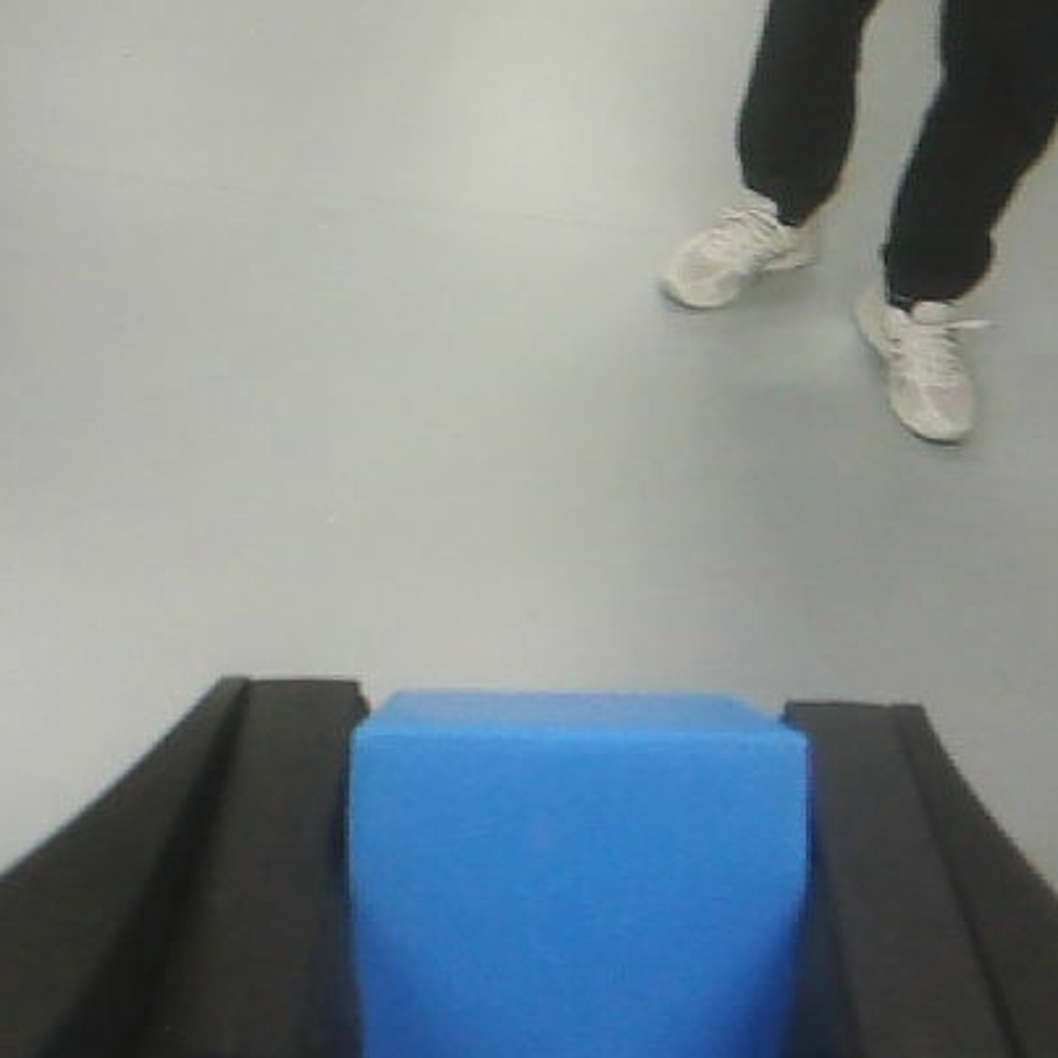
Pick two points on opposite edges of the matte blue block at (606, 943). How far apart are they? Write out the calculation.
True span ≈ 3.4 cm
Edge pixels: (354, 942), (795, 945)
Apparent span = sqrt((795 - 354)^2 + (945 - 942)^2) = 441 px
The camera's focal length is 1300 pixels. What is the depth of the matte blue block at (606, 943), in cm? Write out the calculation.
Depth = focal length * true span / apparent span = 1300 * 3.4 / 441 = 10.0 cm
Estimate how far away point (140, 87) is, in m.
2.023
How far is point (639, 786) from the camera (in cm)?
10.0
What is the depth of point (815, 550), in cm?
141.2
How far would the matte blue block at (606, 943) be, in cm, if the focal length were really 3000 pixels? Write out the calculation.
Depth = focal length * true span / apparent span = 3000 * 3.4 / 441 = 23.1 cm
